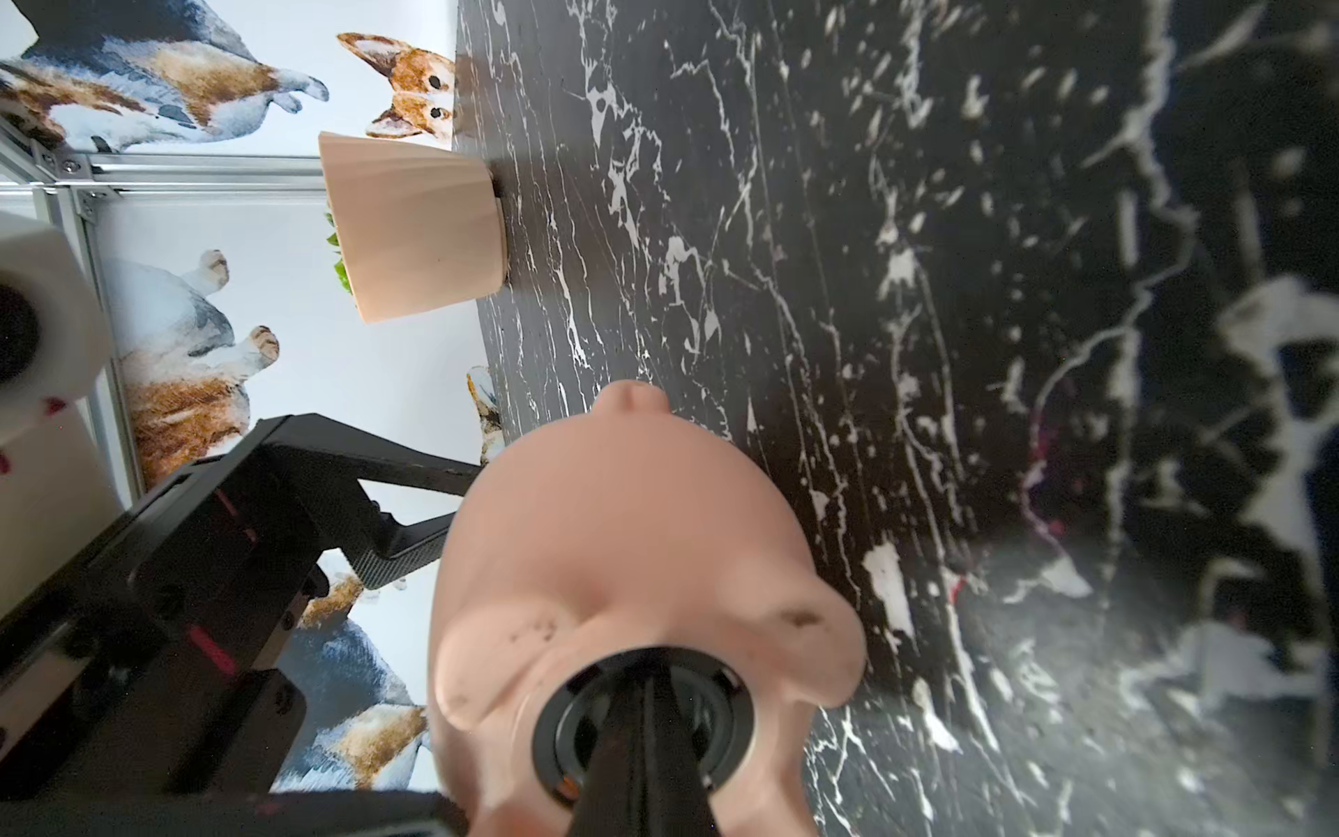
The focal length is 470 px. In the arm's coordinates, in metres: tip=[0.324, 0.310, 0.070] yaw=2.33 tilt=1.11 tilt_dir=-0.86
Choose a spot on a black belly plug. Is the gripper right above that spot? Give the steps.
Black belly plug: pixel (550, 726)
Spot straight below the gripper: (652, 691)
Offset right in the picture ≈ 0.002 m
Offset up in the picture ≈ 0.006 m (as if seen from straight overhead; perspective puts the point's pixel below the landing spot)
Picture right, in the arm's axes = (cos(yaw), sin(yaw)) = (cos(2.33), sin(2.33)) = (-0.688, 0.725)
Picture up, in the arm's axes = (-sin(yaw), cos(yaw)) = (-0.725, -0.688)
Move = offset right · picture right + offset up · picture up = 0.002 · (-0.688, 0.725) + 0.006 · (-0.725, -0.688) = (-0.006, -0.003) m
Goal = tip + move = (0.324, 0.310) + (-0.006, -0.003) = (0.318, 0.307) m
Length of the move = √((-0.006)² + (-0.003)²) = 0.007 m
Lined up (within 0.02 m)? 0.007 < 0.02, so yes
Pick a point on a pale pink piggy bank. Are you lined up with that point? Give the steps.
Pale pink piggy bank: pixel (621, 522)
Spot straight below the gripper: (652, 691)
Offset right in the picture ≈ -0.005 m
Offset up in the picture ≈ 0.037 m
Picture right, in the arm's axes = (cos(yaw), sin(yaw)) = (cos(2.33), sin(2.33)) = (-0.688, 0.725)
Picture up, in the arm's axes = (-sin(yaw), cos(yaw)) = (-0.725, -0.688)
Move = offset right · picture right + offset up · picture up = -0.005 · (-0.688, 0.725) + 0.037 · (-0.725, -0.688) = (-0.023, -0.029) m
Goal = tip + move = (0.324, 0.310) + (-0.023, -0.029) = (0.301, 0.281) m
Length of the move = √((-0.023)² + (-0.029)²) = 0.037 m
Lined up (within 0.02 m)? 0.037 ≥ 0.02, so no
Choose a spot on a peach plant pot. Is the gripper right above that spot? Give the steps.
Peach plant pot: pixel (413, 225)
Spot straight below the gripper: (652, 691)
Offset right in the picture ≈ -0.358 m
Offset up in the picture ≈ 0.068 m
Picture right, in the arm's axes = (cos(yaw), sin(yaw)) = (cos(2.33), sin(2.33)) = (-0.688, 0.725)
Picture up, in the arm's axes = (-sin(yaw), cos(yaw)) = (-0.725, -0.688)
Move = offset right · picture right + offset up · picture up = -0.358 · (-0.688, 0.725) + 0.068 · (-0.725, -0.688) = (0.197, -0.306) m
Goal = tip + move = (0.324, 0.310) + (0.197, -0.306) = (0.521, 0.004) m
Length of the move = √(0.197² + (-0.306)²) = 0.364 m
Lined up (within 0.02 m)? 0.364 ≥ 0.02, so no
